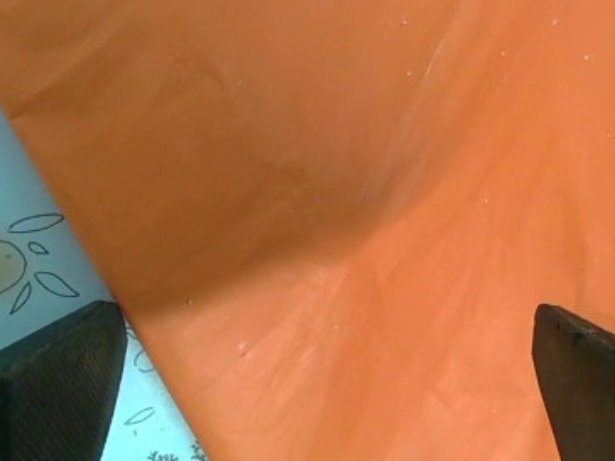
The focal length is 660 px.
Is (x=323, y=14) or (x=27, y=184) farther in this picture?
(x=323, y=14)

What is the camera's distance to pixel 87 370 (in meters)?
0.129

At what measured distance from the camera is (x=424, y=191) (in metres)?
0.188

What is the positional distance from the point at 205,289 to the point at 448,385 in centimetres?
9.3

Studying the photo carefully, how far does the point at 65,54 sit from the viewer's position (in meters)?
0.134

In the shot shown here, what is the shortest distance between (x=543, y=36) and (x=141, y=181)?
12.6cm

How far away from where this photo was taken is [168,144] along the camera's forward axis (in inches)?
5.87

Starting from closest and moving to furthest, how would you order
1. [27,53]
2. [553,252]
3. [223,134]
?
[27,53], [223,134], [553,252]

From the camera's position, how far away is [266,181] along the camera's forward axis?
162 mm

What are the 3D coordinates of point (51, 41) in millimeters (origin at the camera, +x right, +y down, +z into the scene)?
(-51, -38, 133)

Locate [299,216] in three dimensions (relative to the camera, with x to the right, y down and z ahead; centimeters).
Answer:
(-0.2, -0.3, 17.0)

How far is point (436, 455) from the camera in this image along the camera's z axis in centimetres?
21.6

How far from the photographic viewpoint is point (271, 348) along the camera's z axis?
0.175m

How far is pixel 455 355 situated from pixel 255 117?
0.103 metres

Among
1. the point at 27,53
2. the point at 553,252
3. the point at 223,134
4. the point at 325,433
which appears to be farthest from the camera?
the point at 553,252

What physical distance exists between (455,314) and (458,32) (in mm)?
84

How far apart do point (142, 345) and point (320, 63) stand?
81 millimetres

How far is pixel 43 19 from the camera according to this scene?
13.1 centimetres

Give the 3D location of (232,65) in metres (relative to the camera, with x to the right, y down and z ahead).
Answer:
(-0.017, -0.038, 0.152)

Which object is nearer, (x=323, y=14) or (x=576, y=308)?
(x=323, y=14)

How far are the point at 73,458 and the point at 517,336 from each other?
15.1 cm

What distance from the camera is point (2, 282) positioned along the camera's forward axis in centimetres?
14.0

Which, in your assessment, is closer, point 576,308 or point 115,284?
point 115,284
